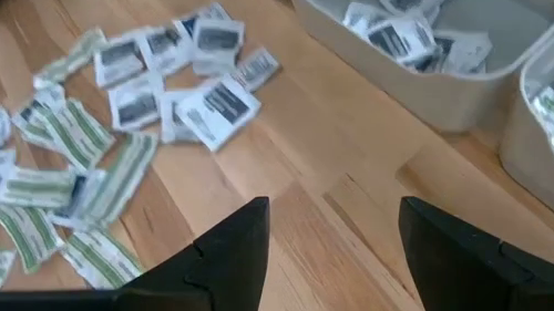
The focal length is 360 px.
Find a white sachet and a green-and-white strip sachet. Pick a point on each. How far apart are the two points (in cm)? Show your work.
White sachet: at (222, 107), depth: about 29.7 cm
Green-and-white strip sachet: at (31, 231), depth: about 29.3 cm
Gap across the image: about 18.8 cm
Depth gap = 29.7 - 29.3 = 0.4 cm
Distance = sqrt(gap across the image^2 + depth gap^2) = sqrt(18.8^2 + 0.4^2) = 18.8 cm
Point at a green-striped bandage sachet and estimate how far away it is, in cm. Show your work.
Location: (39, 188)
Edge pixels: (34, 206), (37, 170)
Span in pixels = sqrt((37 - 34)^2 + (206 - 170)^2) = 36 px
Real span: about 3.2 cm
Depth = focal length * real span / span in pixels = 360 * 3.2 / 36 = 32.0 cm
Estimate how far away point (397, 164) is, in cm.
25.1
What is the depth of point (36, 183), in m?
0.312
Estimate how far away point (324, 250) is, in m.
0.238
